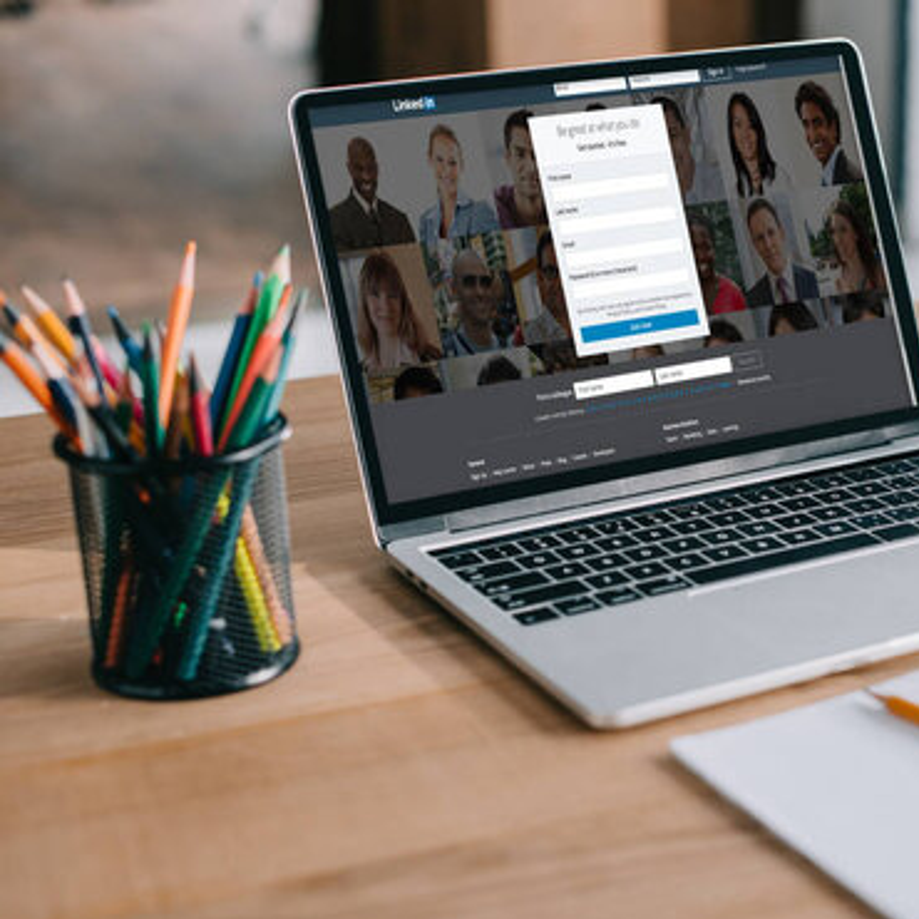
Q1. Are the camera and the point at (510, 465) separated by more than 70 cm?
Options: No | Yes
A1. Yes

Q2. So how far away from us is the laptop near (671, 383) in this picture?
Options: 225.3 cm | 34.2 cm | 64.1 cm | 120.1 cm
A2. 120.1 cm

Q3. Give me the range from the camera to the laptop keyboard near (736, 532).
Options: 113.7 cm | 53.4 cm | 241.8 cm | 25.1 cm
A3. 113.7 cm

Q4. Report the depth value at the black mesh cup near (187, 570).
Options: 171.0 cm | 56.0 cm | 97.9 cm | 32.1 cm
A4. 97.9 cm

